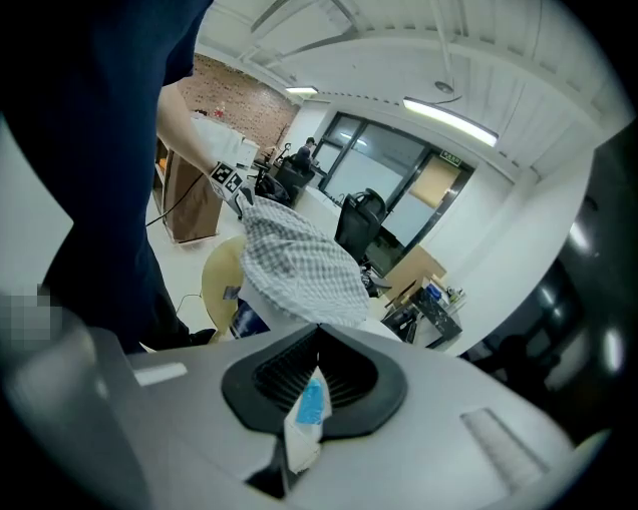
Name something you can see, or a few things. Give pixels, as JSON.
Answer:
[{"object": "white-and-blue scrap", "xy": [307, 415]}, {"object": "cloth", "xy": [299, 265]}]

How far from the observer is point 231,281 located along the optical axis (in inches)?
17.00

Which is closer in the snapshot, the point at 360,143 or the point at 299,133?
the point at 360,143

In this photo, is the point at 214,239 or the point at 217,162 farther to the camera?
the point at 214,239

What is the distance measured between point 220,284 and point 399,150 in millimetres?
3467

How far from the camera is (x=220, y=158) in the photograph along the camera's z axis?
765mm

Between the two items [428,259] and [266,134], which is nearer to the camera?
[428,259]

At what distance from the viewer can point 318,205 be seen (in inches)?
109.82

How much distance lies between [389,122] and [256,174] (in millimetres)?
3437

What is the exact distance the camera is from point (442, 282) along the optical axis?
1739mm

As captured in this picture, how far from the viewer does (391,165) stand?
253.6cm

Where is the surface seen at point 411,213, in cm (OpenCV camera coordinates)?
(168.3, -73.8, 243.3)

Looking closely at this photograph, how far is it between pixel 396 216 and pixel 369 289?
2.100 metres

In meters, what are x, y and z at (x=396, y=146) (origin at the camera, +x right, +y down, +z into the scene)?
(1.550, -2.153, 2.412)

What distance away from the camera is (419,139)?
6.833 feet

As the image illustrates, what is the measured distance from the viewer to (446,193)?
6.524 feet

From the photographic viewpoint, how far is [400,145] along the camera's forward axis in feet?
7.748

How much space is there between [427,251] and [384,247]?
88.9 centimetres
